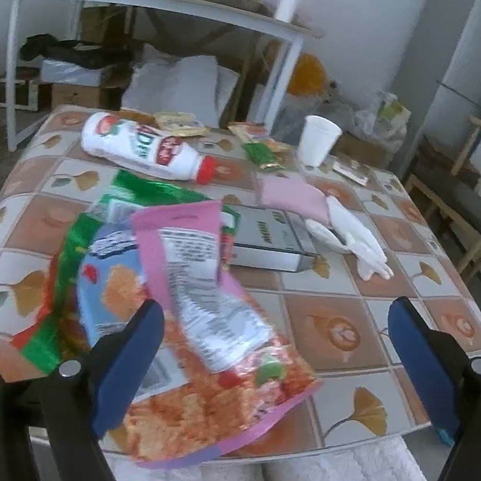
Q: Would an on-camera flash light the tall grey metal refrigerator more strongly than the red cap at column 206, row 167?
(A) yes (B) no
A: B
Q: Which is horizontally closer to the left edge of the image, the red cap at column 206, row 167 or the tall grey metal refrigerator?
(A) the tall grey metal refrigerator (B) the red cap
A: B
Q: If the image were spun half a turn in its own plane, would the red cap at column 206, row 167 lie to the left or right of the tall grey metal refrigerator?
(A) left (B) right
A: B
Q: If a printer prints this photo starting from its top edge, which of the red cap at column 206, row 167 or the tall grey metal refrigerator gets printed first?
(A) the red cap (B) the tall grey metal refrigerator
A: B
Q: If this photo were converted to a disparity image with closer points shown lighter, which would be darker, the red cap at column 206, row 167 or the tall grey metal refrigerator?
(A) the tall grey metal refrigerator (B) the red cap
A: A
